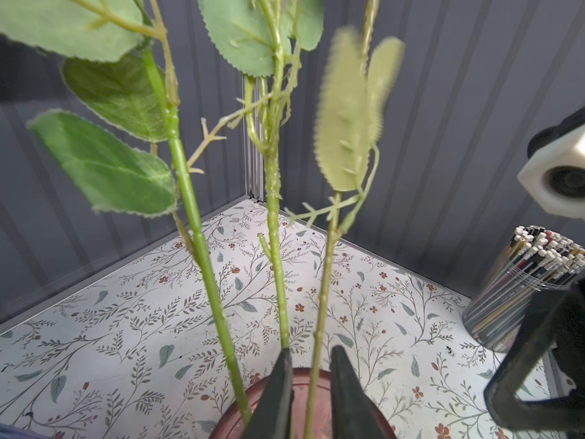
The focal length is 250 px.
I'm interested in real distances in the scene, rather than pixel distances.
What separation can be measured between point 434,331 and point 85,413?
501 millimetres

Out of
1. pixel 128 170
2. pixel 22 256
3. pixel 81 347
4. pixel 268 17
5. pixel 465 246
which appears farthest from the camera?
pixel 465 246

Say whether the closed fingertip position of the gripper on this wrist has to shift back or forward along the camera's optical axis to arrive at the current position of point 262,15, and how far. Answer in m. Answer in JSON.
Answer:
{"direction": "forward", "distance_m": 0.018}

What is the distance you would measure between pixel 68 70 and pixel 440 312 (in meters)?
0.541

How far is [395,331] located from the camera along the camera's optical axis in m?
0.407

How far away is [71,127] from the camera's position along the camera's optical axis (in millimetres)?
74

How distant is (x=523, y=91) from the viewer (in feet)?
1.152

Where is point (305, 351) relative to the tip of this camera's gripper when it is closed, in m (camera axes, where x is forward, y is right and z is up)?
(0.282, 0.015, -0.138)

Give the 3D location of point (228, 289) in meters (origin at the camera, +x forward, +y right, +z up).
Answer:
(0.464, -0.115, -0.120)

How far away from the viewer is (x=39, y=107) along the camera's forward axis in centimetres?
36.6

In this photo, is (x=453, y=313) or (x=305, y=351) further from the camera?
(x=453, y=313)

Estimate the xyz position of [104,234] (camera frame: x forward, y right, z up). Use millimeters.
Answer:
(494, -352, -27)

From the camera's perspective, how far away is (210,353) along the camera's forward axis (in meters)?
0.370

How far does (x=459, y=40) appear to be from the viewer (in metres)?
0.372

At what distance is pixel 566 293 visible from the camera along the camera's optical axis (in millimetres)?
129

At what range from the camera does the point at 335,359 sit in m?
0.084

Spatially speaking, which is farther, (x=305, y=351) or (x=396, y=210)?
(x=396, y=210)

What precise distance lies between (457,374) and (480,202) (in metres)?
0.287

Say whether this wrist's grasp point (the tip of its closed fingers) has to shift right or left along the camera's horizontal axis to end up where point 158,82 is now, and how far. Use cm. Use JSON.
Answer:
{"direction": "left", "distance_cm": 5.8}

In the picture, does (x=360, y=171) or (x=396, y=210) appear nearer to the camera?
(x=360, y=171)

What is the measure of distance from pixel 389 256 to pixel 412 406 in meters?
0.334

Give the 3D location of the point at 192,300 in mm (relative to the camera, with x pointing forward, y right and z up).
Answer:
(441, -170, -132)

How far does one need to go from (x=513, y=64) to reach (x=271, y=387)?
51.1 cm

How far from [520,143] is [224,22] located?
485 millimetres

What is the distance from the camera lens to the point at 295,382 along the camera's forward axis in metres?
0.122

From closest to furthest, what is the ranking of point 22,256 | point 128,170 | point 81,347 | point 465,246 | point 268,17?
point 128,170, point 268,17, point 81,347, point 22,256, point 465,246

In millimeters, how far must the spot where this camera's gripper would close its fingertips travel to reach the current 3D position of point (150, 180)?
86
